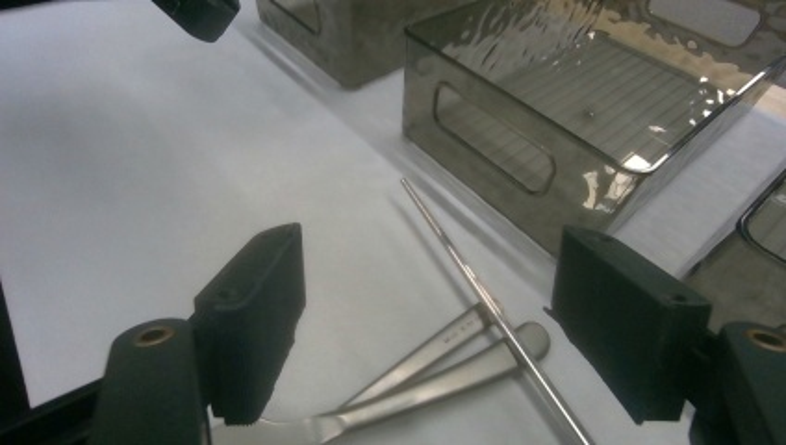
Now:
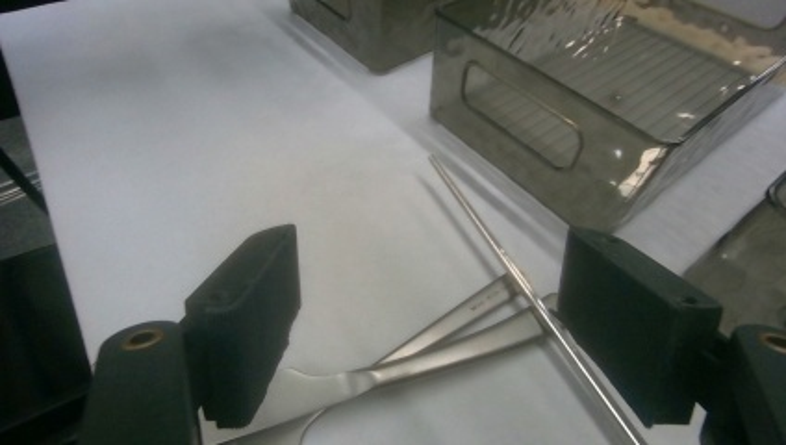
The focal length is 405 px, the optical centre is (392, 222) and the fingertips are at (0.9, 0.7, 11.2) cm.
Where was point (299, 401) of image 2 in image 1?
out of view
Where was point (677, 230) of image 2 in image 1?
[651, 251]
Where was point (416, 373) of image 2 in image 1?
[387, 415]
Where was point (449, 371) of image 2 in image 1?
[422, 411]
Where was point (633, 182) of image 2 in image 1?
[606, 208]
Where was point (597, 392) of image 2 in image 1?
[572, 426]
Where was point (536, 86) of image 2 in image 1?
[507, 109]
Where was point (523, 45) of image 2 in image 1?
[497, 61]
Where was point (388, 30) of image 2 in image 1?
[359, 45]
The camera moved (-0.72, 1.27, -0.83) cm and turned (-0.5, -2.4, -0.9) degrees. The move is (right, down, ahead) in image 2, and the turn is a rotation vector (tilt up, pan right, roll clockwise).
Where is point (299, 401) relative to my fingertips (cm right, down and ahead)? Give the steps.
In image 1: out of view, so can't triangulate
Depth ≈ 16.3 cm
Right of the camera = (x - centre x) * depth / focal length = (299 - 392) * 16.3 / 405 = -3.7 cm
Down from the camera = (y - centre y) * depth / focal length = (401 - 222) * 16.3 / 405 = 7.2 cm
From the fingertips = (right, down, depth) - fingertips = (-3.7, 7.2, 16.3) - (0.9, 0.7, 11.2) = (-4.6, 6.5, 5.1) cm
Between the fingers? no
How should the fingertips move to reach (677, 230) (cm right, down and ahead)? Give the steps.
In image 1: (651, 251)
Lens distortion: small
Corrected for the turn = (651, 251) rotated by (0.5, 2.4, 0.9) degrees = (675, 253)
Shift in y = 253 - 230 = 23 px
Pixels from centre = 253 - 222 = 31 px
Depth = (focal length * move down - pixels from centre * move ahead) / shift = (405 * 1.27 - 31 * (-0.83)) / 23 = (514.35 - (-25.73)) / 23 = 540.08 / 23 = 23.5 cm
Right of the camera ≈ 16.8 cm
Down from the camera ≈ 0.5 cm
From the fingertips = (right, down, depth) - fingertips = (16.8, 0.5, 23.5) - (0.9, 0.7, 11.2) = (15.9, -0.2, 12.3) cm
Between the fingers? no
